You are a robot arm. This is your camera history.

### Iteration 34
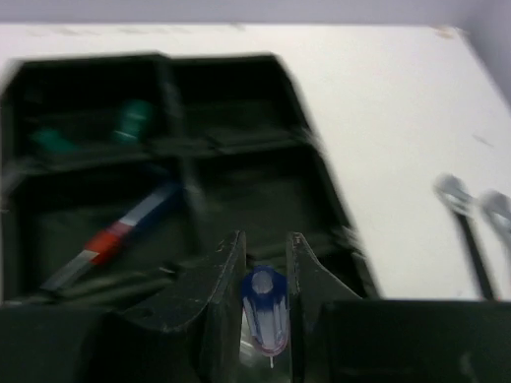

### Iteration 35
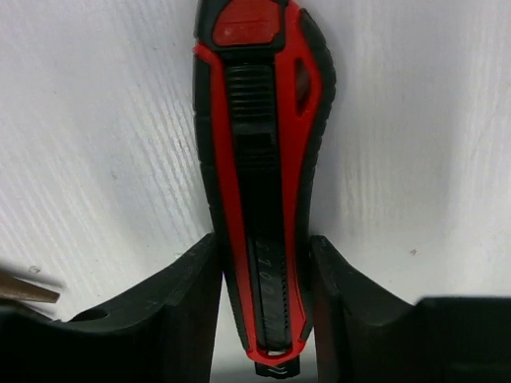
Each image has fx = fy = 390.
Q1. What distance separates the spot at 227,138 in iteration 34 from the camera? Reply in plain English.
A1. 0.390 m or so.

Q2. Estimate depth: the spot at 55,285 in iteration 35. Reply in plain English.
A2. It's 0.164 m away.

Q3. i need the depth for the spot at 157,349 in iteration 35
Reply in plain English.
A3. I'd estimate 0.070 m.

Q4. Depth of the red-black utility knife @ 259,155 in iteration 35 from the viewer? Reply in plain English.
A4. I'd say 0.115 m.

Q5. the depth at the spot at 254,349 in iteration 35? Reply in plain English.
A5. Looks like 0.152 m.

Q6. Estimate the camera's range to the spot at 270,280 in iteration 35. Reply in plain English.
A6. Its depth is about 0.136 m.

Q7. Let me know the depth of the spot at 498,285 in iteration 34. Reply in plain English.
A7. 0.466 m from the camera.

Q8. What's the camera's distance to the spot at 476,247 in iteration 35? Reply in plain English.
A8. Close to 0.149 m.

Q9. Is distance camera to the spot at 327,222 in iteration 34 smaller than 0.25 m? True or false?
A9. False

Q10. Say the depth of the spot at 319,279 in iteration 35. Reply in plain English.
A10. It's about 0.103 m away.

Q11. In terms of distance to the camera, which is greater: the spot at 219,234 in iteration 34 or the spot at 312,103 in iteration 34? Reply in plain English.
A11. The spot at 312,103 in iteration 34 is further away.

